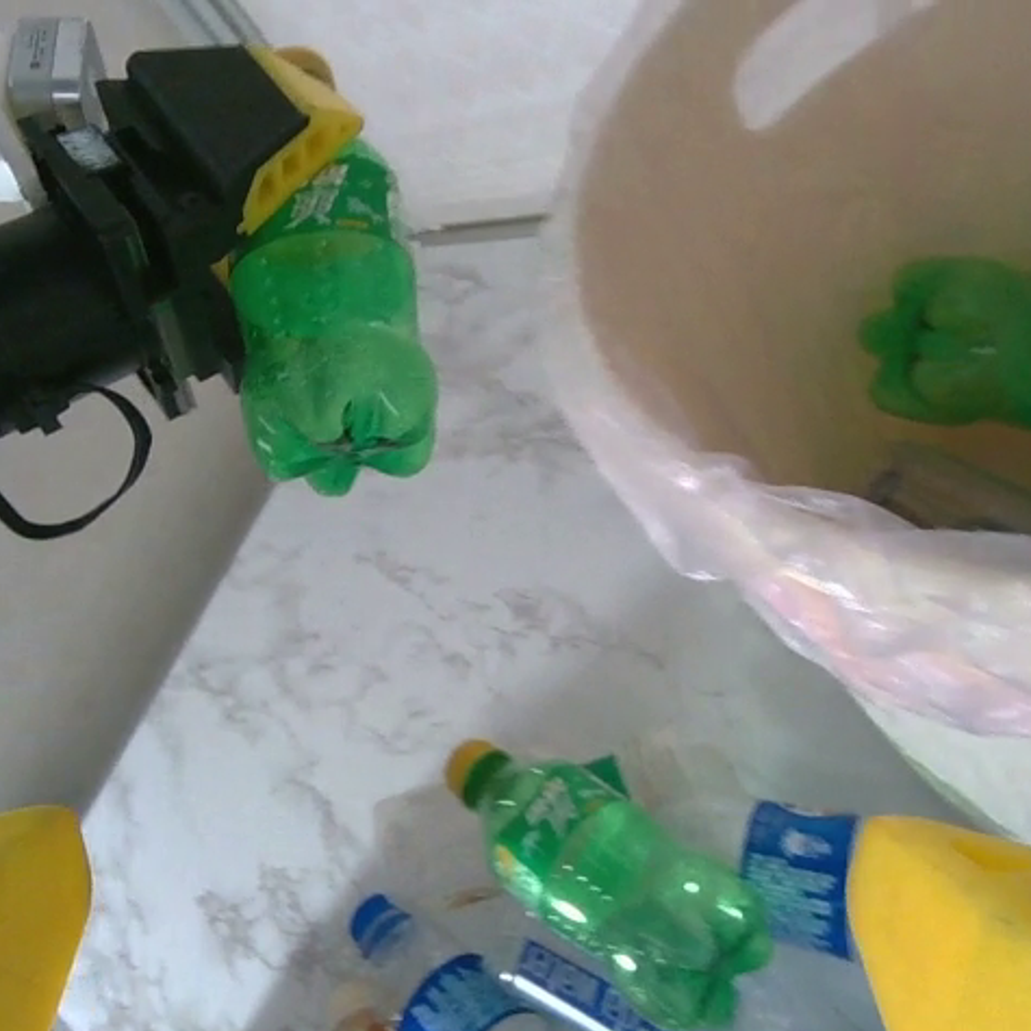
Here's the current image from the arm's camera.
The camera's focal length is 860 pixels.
Operator: In terms of width, is the green bottle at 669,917 larger than 12 cm?
Robot: no
Operator: Give the horizontal direction the label has to move in to be centred in the image.
Robot: left
Operator: camera frame: the location of the label at 795,862 relative to the green bottle at 669,917, as left/right, up/down, forward/back distances? Answer in centimeters.
Robot: right 5.7, then up 0.9, then forward 2.7
